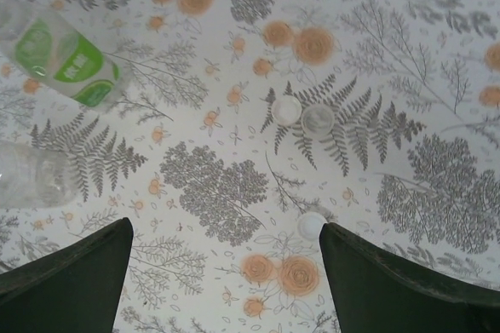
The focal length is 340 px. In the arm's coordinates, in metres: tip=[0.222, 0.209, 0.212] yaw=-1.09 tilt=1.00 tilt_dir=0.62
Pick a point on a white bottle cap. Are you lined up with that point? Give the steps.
White bottle cap: at (317, 117)
Spot straight below the gripper: (268, 224)
Gap right in the picture ~ 0.051 m
Gap up in the picture ~ 0.110 m
Picture right, in the arm's axes = (cos(yaw), sin(yaw)) = (cos(-1.09), sin(-1.09)) = (0.462, -0.887)
Picture up, in the arm's axes = (-sin(yaw), cos(yaw)) = (0.887, 0.462)
Move = gap right * picture right + gap up * picture up = 0.051 * (0.462, -0.887) + 0.110 * (0.887, 0.462) = (0.121, 0.006) m
Target = tip + move = (0.222, 0.209) + (0.121, 0.006) = (0.343, 0.215) m
Length of the move = sqrt(0.121**2 + 0.006**2) = 0.121 m
Lined up (within 0.02 m)? 0.121 >= 0.02, so no
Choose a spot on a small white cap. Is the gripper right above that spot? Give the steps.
Small white cap: at (287, 106)
Spot straight below the gripper: (268, 224)
Gap right in the picture ~ 0.021 m
Gap up in the picture ~ 0.119 m
Picture right, in the arm's axes = (cos(yaw), sin(yaw)) = (cos(-1.09), sin(-1.09)) = (0.462, -0.887)
Picture up, in the arm's axes = (-sin(yaw), cos(yaw)) = (0.887, 0.462)
Move = gap right * picture right + gap up * picture up = 0.021 * (0.462, -0.887) + 0.119 * (0.887, 0.462) = (0.115, 0.036) m
Target = tip + move = (0.222, 0.209) + (0.115, 0.036) = (0.337, 0.245) m
Length of the move = sqrt(0.115**2 + 0.036**2) = 0.121 m
Lined up (within 0.02 m)? 0.121 >= 0.02, so no
